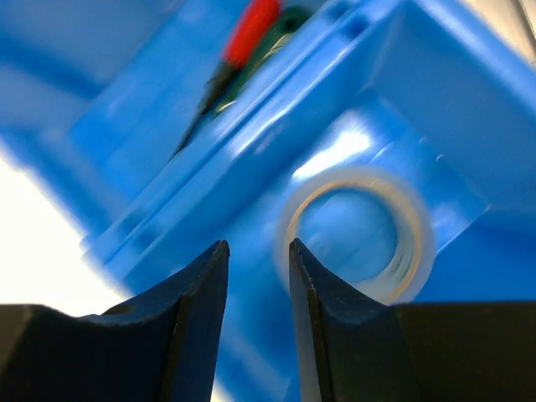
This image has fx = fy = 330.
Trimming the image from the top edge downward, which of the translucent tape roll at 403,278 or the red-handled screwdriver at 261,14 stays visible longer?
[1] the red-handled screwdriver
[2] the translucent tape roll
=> 2
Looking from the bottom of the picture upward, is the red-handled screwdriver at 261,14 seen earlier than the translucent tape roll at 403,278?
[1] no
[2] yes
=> 1
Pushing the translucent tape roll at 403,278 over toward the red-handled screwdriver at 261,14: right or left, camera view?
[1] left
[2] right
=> 1
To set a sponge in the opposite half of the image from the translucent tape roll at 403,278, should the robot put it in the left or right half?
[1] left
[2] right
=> 1
